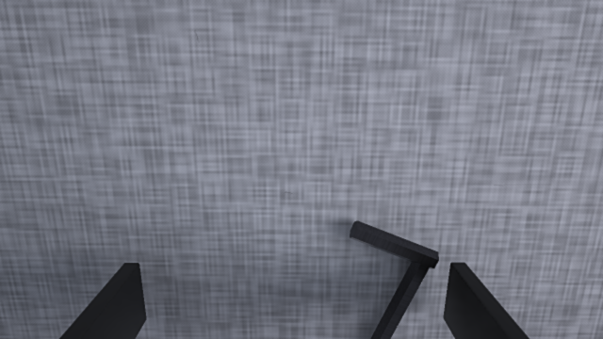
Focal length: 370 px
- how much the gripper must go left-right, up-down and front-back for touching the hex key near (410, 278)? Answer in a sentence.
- It's 40 millimeters right, 3 millimeters up and 2 millimeters forward.
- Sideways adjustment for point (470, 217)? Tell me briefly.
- About 61 millimeters right, I think.
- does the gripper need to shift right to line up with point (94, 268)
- No
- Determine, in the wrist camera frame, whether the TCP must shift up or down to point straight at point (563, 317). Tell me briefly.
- Down, toward point (563, 317).
